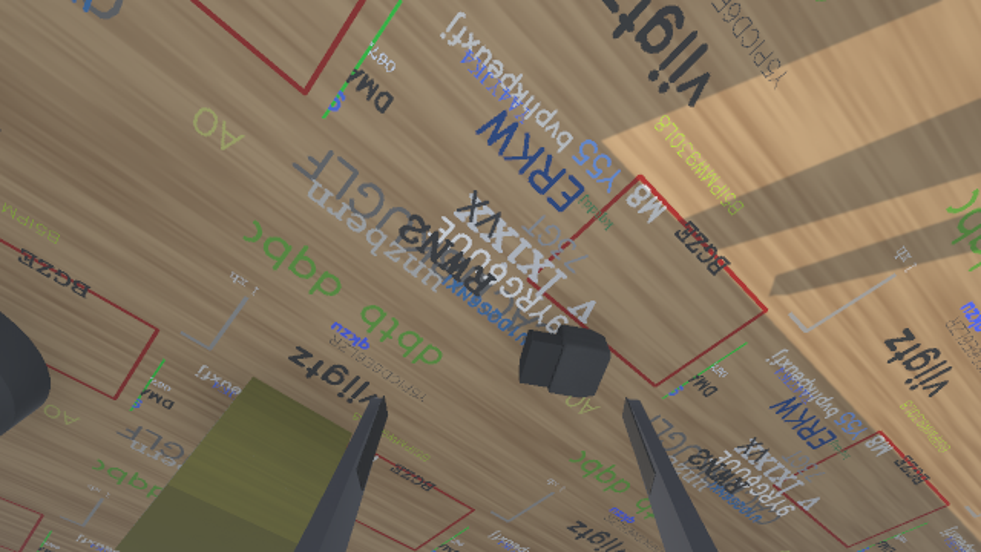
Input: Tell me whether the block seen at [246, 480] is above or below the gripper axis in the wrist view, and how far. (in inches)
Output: down 1.7 inches
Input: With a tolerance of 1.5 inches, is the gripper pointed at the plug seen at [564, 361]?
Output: yes
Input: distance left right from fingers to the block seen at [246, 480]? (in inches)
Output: left 4.2 inches
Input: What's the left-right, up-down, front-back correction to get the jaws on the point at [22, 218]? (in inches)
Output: left 7.7 inches, up 2.1 inches, forward 1.7 inches
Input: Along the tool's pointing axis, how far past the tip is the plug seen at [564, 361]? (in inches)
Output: 1.0 inches
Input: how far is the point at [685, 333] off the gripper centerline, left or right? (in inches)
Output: right 3.2 inches
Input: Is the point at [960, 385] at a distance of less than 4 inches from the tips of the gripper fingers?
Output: no
